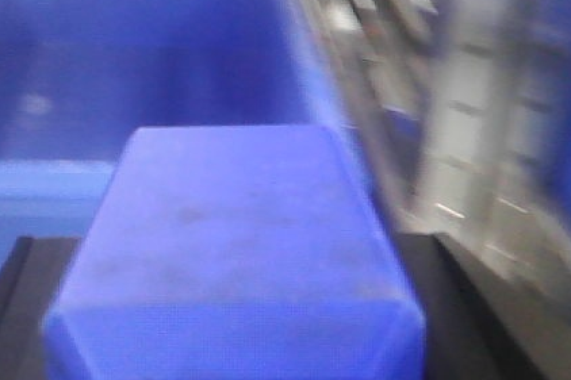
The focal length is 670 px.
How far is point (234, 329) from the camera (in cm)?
6.8
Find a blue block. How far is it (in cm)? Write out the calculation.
Pixel: (237, 306)
Endpoints: (62, 285), (409, 285)
Span in the image = 409 - 62 = 347 px
Physical span ≈ 3.8 cm
Depth = focal length × physical span / span in the image = 670 × 3.8 / 347 = 7.3 cm
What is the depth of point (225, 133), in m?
0.113
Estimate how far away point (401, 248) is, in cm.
10.1
